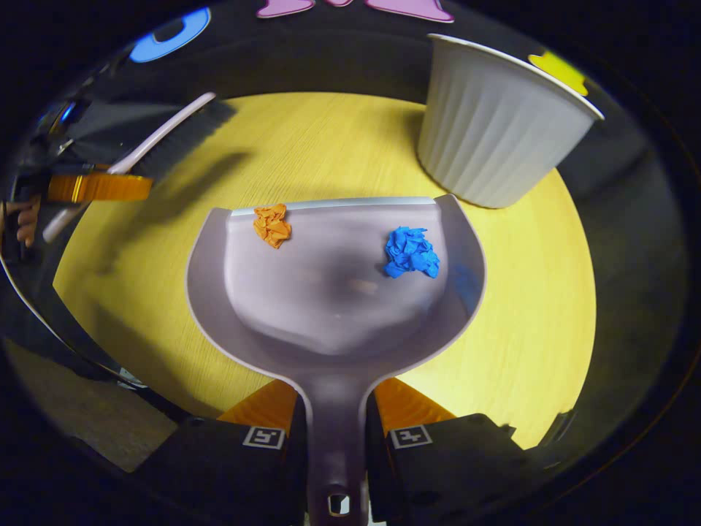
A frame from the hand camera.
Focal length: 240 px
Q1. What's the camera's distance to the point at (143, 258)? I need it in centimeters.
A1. It's roughly 24.8 cm from the lens.

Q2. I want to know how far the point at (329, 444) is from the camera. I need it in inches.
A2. I'd say 3.0 in.

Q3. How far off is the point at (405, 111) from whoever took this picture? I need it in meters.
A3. The depth is 0.372 m.

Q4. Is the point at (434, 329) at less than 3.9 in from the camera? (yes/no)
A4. no

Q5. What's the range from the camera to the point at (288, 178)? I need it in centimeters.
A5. Close to 29.2 cm.

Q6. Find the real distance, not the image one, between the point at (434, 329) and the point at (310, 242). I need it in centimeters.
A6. It comes to 12.6 cm.

